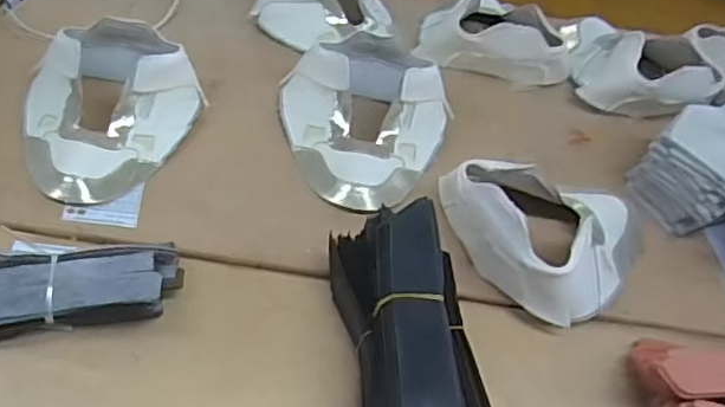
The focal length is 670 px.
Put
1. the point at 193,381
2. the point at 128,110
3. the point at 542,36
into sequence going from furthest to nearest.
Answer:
1. the point at 542,36
2. the point at 128,110
3. the point at 193,381

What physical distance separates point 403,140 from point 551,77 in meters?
0.268

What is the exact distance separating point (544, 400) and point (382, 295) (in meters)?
0.172

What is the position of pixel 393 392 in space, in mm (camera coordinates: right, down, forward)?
(19, 133, 484)

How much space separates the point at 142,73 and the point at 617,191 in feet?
1.742

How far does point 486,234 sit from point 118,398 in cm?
35.6

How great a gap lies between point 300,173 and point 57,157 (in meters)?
0.249

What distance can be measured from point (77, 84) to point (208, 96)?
0.502ft

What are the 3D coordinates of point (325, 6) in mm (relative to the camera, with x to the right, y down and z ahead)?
(-49, -246, 845)

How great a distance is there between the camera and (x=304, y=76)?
749 mm

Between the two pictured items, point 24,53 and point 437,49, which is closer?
point 24,53

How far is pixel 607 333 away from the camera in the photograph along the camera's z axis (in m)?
0.670

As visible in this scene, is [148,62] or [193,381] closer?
[193,381]

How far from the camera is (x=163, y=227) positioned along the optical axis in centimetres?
62.1

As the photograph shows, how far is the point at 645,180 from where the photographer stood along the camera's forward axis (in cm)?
78.8

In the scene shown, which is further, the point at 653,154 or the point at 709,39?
the point at 709,39

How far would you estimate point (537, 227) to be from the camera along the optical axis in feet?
2.429

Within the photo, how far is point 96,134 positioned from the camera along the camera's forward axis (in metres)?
0.645

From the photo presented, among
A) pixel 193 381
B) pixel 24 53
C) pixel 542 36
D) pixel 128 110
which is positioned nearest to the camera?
pixel 193 381

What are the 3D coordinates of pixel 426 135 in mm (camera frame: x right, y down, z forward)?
(64, -74, 758)

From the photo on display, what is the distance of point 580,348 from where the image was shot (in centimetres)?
64.8

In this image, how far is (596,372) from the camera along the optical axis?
0.633 meters

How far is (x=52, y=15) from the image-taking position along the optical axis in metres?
0.779
